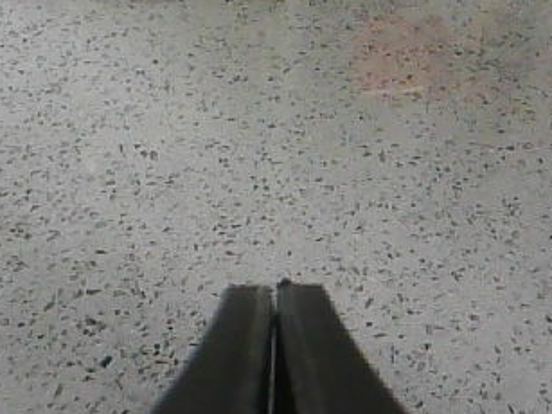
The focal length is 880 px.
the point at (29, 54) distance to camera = 340 mm
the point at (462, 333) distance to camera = 270 mm
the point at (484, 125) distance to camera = 330 mm
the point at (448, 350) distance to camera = 266 mm
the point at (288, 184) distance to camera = 305 mm
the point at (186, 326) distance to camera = 267 mm
